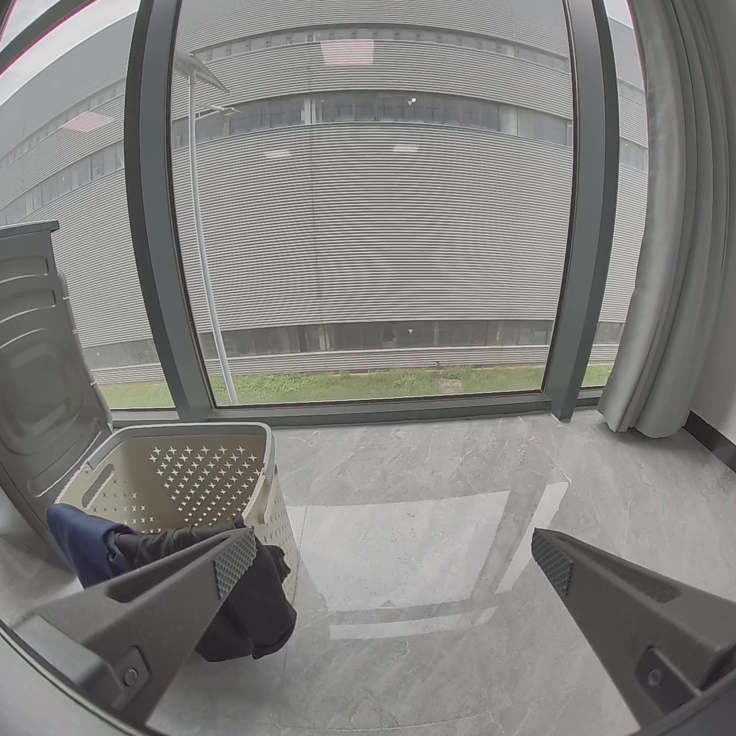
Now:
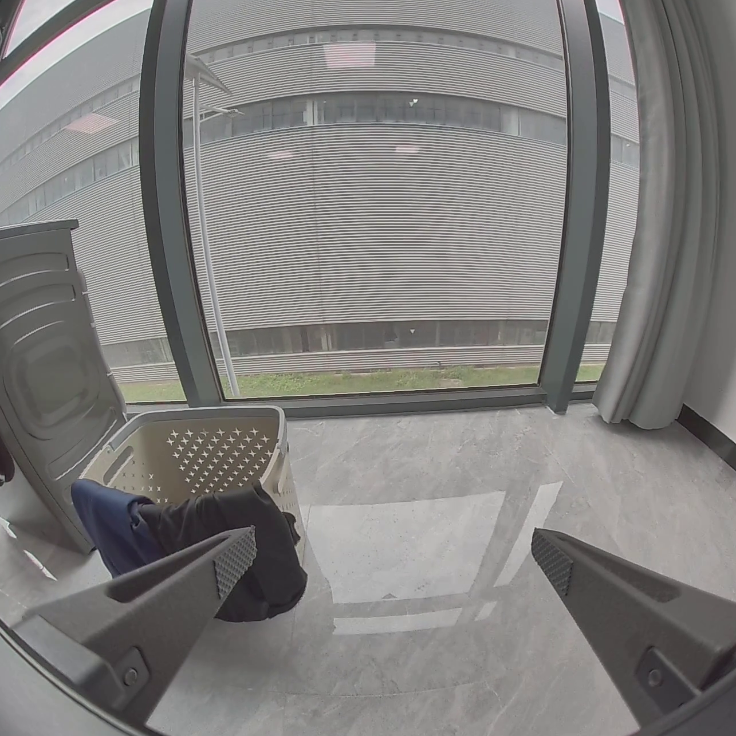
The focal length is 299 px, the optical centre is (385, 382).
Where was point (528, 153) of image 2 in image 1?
[530, 153]
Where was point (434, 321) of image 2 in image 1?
[434, 325]
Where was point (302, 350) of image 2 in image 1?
[300, 350]
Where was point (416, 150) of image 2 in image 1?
[416, 150]
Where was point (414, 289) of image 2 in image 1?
[414, 291]
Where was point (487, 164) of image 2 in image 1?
[490, 159]
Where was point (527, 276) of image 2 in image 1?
[529, 276]
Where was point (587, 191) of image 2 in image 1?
[596, 189]
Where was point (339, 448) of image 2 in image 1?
[334, 459]
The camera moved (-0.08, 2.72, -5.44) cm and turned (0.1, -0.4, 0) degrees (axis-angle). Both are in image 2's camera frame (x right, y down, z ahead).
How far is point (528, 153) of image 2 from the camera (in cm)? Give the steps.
Same point in image 1: (530, 153)
Lens distortion: too large to triangulate
Depth by eye ~ 84.3 cm
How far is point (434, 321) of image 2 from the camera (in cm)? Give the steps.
Same point in image 1: (434, 325)
Lens distortion: small
With the camera's turn undone = (434, 325) rotated by (-0.1, 0.4, 0) degrees = (436, 325)
Disparity in y = 325 - 321 = 4 px, too small to triangulate
Depth by eye ~ 111.3 cm
